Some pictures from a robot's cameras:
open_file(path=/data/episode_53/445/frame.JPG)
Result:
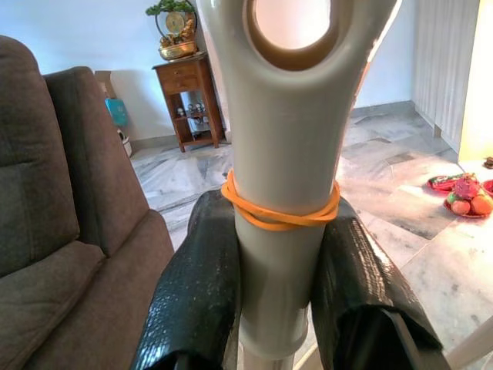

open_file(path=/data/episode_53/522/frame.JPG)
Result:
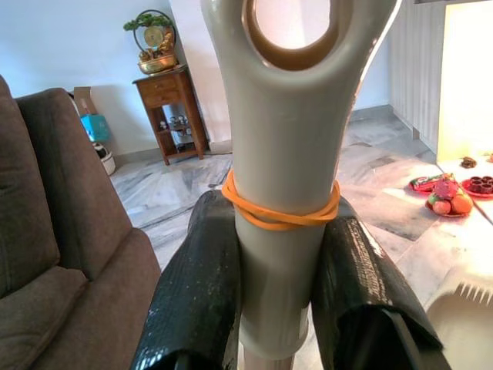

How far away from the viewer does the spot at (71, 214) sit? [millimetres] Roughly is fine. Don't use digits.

Seven hundred thirty-six millimetres

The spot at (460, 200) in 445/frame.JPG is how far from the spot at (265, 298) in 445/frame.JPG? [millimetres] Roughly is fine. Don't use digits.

One thousand four hundred nineteen millimetres

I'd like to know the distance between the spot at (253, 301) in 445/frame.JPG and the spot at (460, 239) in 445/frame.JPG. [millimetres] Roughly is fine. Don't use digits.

One thousand three hundred sixteen millimetres

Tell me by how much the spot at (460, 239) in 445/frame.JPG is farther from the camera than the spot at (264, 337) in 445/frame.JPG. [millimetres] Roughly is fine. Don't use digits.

One thousand forty-eight millimetres

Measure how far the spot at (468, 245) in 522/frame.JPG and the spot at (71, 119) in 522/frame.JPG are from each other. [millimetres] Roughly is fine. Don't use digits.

One thousand three hundred six millimetres

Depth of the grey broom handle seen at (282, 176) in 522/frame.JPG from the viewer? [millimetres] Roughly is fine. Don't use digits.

Fifty-nine millimetres

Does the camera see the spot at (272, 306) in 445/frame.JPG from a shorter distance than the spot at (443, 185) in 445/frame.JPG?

Yes

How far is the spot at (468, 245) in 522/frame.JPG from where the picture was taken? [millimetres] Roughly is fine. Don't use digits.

One thousand one hundred five millimetres

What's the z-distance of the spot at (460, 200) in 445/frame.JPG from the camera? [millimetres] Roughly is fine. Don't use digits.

One thousand two hundred thirty millimetres

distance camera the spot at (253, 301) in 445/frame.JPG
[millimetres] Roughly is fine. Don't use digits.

Eighty millimetres

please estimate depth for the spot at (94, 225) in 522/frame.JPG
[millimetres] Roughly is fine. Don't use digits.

Seven hundred fifty-nine millimetres

